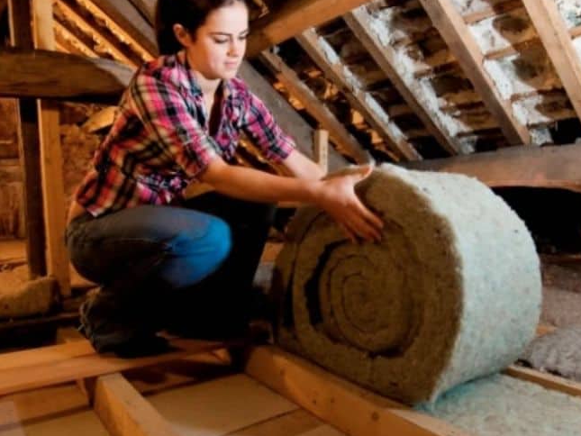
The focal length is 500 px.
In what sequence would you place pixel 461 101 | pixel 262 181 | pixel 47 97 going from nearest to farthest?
1. pixel 262 181
2. pixel 47 97
3. pixel 461 101

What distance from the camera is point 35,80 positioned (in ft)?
6.97

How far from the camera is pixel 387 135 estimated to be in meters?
3.18

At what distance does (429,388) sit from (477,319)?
0.59 ft

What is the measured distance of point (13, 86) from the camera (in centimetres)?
210

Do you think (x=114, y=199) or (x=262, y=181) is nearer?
(x=262, y=181)

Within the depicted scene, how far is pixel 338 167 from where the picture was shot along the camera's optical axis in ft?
11.4

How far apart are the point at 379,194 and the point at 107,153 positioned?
0.83m

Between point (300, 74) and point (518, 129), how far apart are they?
1.31 m

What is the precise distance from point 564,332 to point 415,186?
3.23ft

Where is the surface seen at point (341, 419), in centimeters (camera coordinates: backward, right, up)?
(-118, 12, -48)

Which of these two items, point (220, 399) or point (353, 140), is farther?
point (353, 140)

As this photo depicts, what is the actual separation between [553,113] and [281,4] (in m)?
1.47

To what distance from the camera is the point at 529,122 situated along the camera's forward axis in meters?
2.61

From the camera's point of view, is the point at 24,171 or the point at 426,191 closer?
the point at 426,191

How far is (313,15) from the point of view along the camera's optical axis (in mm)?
2173

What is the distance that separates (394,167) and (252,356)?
73 cm

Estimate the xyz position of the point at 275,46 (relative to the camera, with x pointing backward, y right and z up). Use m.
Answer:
(-2.95, -0.09, 1.00)

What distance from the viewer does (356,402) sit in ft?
3.74

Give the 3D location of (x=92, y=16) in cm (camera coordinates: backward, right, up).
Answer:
(-393, -151, 154)

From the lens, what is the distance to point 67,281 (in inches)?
90.2

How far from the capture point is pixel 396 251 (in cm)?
113

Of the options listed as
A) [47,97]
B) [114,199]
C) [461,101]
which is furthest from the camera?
[461,101]
